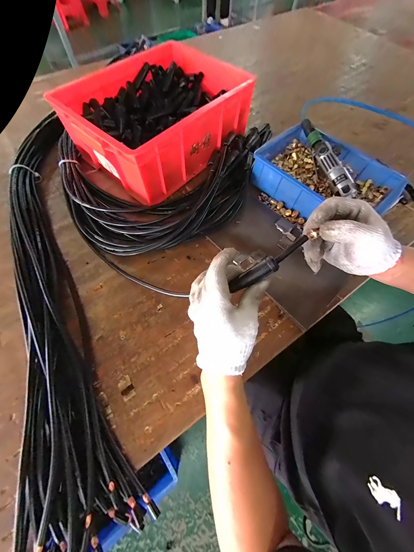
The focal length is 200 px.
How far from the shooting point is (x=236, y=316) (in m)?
0.248

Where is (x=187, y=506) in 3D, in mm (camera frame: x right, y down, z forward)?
(-80, 935, 822)

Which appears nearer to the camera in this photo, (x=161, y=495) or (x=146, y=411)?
(x=146, y=411)

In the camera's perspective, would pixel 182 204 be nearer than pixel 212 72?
Yes

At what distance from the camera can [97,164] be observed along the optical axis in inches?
20.55

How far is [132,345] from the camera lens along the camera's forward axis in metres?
0.367

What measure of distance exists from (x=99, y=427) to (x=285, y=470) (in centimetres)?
33.5

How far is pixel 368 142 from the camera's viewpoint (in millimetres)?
626

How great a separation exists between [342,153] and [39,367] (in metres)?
0.756

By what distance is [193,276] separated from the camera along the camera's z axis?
16.99 inches

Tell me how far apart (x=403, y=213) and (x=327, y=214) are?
431mm

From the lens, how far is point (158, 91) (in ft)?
1.826

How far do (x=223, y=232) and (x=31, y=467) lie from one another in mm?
478

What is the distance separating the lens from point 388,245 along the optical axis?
0.254m

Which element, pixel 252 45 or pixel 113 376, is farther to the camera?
pixel 252 45

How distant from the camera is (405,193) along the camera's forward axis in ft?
1.711

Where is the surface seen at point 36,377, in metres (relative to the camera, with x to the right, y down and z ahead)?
(-0.254, 0.151, 0.303)

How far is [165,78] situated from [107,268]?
54.4cm

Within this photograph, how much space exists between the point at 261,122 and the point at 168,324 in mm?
724

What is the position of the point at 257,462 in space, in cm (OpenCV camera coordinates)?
(6.7, 24.6, 26.7)

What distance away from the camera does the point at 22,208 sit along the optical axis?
438 mm

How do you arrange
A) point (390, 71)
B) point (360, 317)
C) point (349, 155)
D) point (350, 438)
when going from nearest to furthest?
point (350, 438) → point (349, 155) → point (390, 71) → point (360, 317)

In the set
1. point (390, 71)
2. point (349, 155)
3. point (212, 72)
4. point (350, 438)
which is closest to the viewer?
point (350, 438)
